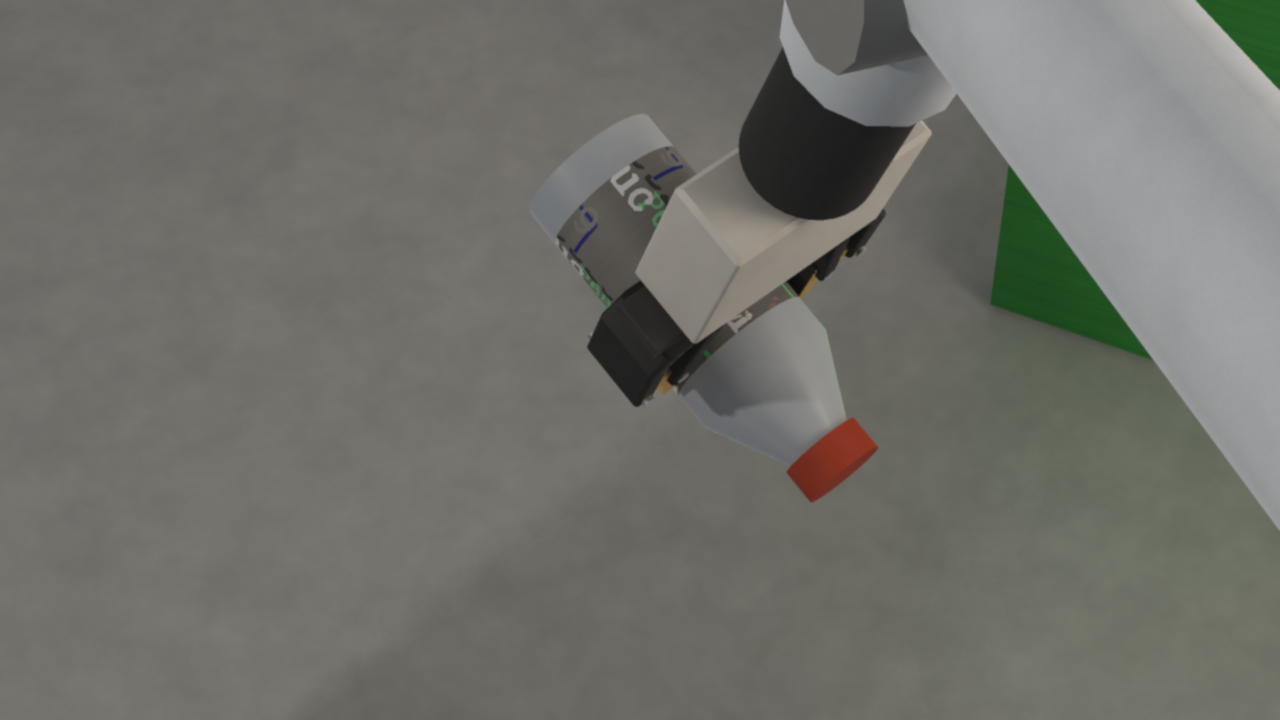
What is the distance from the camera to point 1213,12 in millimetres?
1989

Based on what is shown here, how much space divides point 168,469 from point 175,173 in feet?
1.238

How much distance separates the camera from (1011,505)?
7.071 ft

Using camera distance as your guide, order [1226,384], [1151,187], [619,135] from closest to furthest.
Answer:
[1226,384], [1151,187], [619,135]

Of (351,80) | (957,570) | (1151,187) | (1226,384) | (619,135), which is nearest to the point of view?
(1226,384)

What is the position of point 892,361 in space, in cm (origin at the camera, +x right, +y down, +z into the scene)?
(22.3, 0.1, 227.1)

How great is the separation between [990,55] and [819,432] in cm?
31.1

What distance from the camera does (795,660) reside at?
6.708 ft

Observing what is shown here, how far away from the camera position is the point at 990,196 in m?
2.419

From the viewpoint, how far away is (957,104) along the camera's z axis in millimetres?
2511

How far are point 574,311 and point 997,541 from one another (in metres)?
0.446

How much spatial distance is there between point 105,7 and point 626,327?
1.907 m

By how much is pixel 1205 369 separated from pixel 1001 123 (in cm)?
9.9

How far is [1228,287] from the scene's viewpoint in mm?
484

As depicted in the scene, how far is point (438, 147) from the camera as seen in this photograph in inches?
97.26

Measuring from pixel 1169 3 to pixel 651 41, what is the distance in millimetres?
2045

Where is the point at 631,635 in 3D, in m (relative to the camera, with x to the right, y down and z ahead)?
(-0.007, 0.221, 2.063)

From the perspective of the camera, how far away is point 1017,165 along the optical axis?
567mm

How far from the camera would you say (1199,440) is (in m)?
2.205

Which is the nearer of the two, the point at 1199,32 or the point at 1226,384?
the point at 1226,384

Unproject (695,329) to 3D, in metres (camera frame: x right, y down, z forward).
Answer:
(0.017, -0.010, 0.808)
